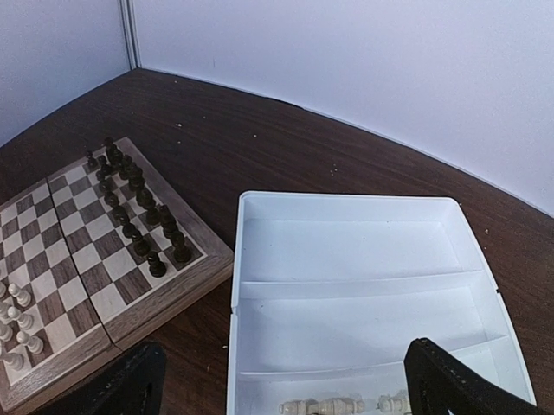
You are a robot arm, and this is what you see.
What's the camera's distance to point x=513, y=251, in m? ~0.329m
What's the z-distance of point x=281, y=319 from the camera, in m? ~0.256m
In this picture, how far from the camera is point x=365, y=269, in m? ~0.301m
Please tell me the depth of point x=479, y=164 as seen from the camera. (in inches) ~17.5in
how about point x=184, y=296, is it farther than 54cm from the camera no
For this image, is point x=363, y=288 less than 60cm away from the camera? yes
